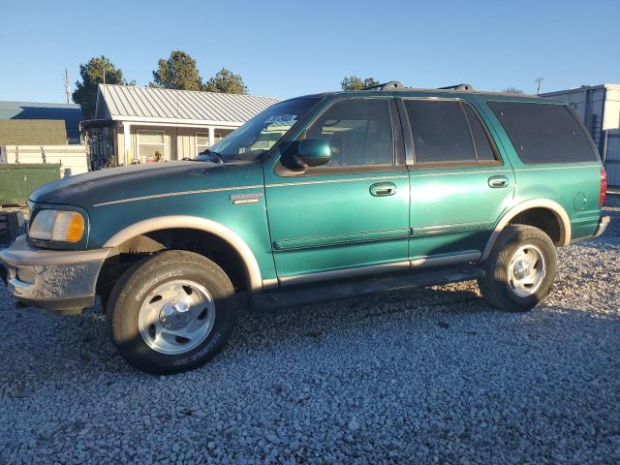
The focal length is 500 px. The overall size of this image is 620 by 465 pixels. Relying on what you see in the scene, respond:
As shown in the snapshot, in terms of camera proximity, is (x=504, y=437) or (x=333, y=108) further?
(x=333, y=108)

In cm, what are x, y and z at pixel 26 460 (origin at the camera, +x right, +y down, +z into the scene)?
(-144, 116, 253)

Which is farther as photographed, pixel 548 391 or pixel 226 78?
pixel 226 78

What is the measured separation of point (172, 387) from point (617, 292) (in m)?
4.70

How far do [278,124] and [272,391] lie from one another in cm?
211

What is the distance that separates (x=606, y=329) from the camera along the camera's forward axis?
13.9 feet

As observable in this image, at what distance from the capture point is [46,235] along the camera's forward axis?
10.8 feet

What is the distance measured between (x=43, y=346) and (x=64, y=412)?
1.19m

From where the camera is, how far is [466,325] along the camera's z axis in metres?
4.37

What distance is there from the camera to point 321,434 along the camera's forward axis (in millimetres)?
2725

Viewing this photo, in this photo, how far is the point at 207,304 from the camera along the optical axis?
3555mm

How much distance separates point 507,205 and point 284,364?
8.22 ft

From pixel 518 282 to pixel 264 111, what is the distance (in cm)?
291

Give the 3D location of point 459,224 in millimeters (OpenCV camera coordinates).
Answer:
(1308, -72, 4352)

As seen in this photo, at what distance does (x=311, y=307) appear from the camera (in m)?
4.94

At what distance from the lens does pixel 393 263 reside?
4168 millimetres

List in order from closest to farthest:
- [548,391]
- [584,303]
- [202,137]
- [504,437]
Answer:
[504,437], [548,391], [584,303], [202,137]

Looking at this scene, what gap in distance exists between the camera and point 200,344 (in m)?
3.51

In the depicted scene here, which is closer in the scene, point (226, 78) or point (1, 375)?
point (1, 375)

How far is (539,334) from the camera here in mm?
4152

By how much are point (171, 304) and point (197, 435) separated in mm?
1015

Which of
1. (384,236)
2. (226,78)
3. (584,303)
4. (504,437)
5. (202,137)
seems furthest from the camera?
(226,78)

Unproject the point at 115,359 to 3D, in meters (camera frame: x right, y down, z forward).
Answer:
(-1.45, 0.95, 3.72)
